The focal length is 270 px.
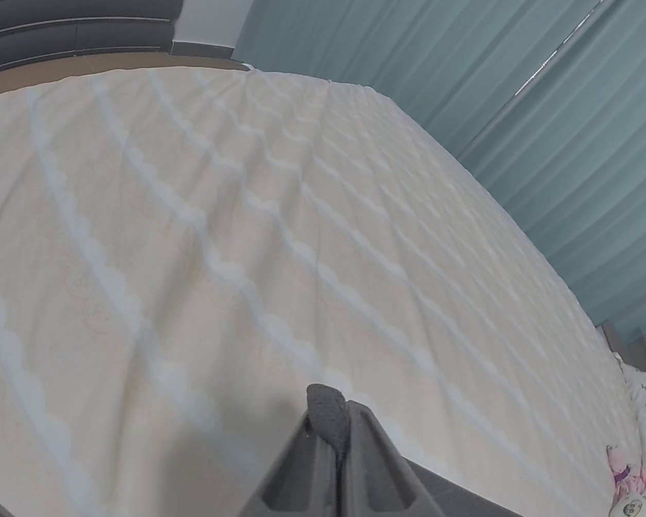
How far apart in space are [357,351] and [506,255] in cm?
54.9

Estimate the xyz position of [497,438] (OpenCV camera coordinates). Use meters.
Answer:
(0.184, 0.191, 0.215)

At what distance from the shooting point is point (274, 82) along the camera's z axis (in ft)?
1.520

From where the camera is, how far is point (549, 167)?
0.969 m

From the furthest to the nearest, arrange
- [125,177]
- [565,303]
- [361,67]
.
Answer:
[361,67]
[565,303]
[125,177]

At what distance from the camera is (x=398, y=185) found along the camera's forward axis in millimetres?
452

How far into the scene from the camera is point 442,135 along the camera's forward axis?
47.24 inches

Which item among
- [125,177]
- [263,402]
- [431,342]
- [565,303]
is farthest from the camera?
[565,303]

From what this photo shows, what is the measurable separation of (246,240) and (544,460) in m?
0.446

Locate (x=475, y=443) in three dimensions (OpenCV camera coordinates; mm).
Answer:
(144, 177, 199)

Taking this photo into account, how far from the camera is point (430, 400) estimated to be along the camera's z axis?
0.678 feet

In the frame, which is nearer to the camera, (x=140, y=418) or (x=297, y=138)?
(x=140, y=418)

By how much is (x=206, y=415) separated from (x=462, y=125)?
1.437 m

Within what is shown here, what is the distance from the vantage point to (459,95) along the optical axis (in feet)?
3.521

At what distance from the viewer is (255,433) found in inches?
5.34

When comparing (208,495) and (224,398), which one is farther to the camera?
(224,398)

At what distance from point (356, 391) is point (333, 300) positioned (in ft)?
0.255

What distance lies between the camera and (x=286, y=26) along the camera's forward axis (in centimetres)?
136.3

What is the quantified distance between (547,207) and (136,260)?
152.2cm

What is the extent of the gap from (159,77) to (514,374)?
62.4cm

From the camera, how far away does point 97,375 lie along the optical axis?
0.370ft

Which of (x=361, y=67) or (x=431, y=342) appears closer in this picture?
(x=431, y=342)

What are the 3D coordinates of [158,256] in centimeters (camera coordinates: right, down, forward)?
(-11.6, -0.2, 17.3)
